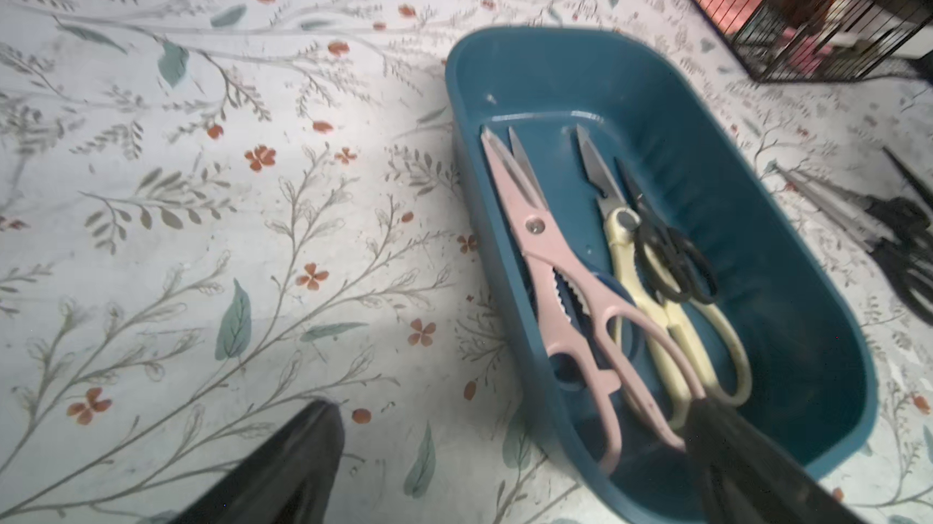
The side offset from the fingertips to the dark blue handle @ (624, 294) works out to 66 mm right.
The TCP must translate sideways to align with the pink shears @ (533, 224), by 15 mm right.
In the gripper's forward direction, the gap from the tips to the pink shears @ (533, 224) measures 129 mm.
Moving straight along its axis, the tool tip reaches the level of the dark blue handle @ (624, 294) after 104 mm.
